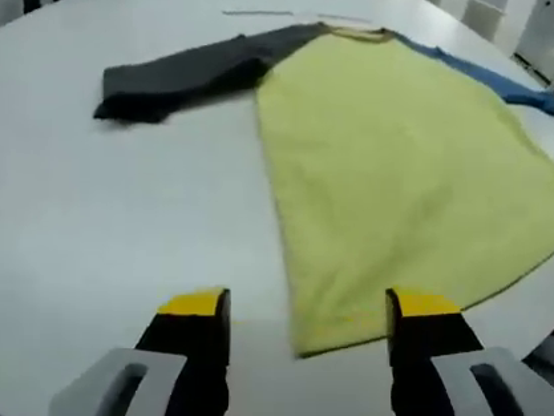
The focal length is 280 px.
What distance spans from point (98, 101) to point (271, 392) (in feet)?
1.044

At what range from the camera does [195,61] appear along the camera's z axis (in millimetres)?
295

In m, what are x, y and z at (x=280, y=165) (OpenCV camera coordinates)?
(0.003, -0.032, 0.210)

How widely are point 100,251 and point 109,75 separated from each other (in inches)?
8.66

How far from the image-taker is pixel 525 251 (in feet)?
0.545

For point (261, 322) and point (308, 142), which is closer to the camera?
point (261, 322)

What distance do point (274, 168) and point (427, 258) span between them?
12.7cm

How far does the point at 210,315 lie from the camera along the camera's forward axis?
92mm

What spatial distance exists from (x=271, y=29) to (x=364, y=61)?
0.513ft

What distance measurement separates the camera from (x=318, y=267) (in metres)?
0.163

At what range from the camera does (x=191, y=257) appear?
16.4cm

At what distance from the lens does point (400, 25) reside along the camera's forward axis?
1.474ft

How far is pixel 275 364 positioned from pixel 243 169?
0.135 metres

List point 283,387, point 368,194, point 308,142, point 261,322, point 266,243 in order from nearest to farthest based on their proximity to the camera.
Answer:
point 283,387 → point 261,322 → point 266,243 → point 368,194 → point 308,142

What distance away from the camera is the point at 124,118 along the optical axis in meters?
0.236

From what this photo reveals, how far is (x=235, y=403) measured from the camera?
0.384ft

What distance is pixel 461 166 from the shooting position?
21.8cm

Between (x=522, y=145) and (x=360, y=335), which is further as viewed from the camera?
(x=522, y=145)

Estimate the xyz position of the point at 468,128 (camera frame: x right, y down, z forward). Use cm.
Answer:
(21.5, -8.5, 25.6)

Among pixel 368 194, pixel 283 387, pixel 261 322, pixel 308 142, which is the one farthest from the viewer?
pixel 308 142

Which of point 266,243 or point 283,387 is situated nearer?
point 283,387

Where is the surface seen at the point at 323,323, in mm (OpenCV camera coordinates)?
(24, 64, 144)

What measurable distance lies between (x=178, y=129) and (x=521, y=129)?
42.1 cm
